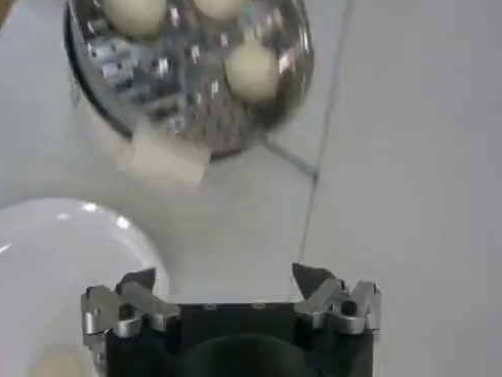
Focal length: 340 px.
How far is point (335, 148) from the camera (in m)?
0.677
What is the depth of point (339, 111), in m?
0.712
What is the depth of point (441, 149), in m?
0.469
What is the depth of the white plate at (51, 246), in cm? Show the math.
Physical size ≈ 20.4 cm
Opposite edges: (41, 200), (41, 352)
Size in the image = 352 − 200 = 152 px
Distance = focal length × physical size ÷ size in the image = 340 × 20.4 ÷ 152 = 45.6 cm
